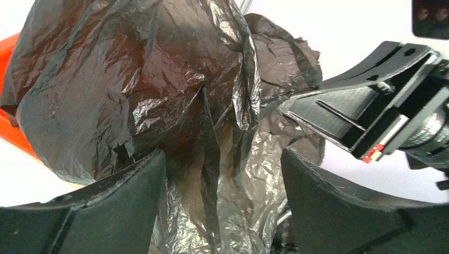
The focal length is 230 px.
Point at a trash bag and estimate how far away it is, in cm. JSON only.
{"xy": [139, 76], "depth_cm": 13.9}
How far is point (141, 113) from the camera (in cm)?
13.7
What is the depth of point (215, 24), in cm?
13.3
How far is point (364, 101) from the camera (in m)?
0.196
